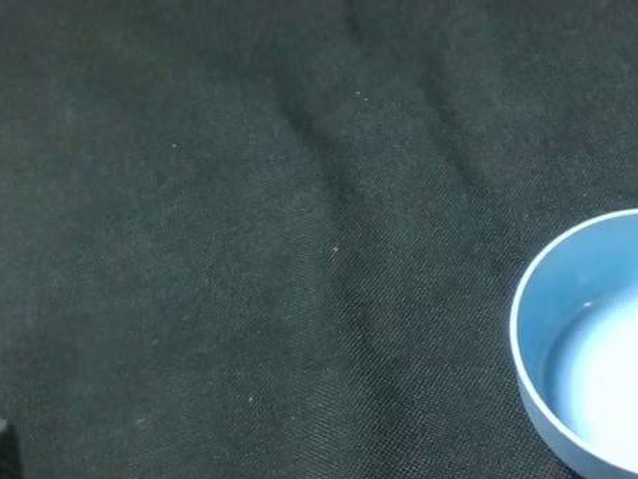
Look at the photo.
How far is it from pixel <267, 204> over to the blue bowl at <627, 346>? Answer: 19.8 centimeters
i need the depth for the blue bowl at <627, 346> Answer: 37.3 centimeters
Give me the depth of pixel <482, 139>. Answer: 45.9 centimeters
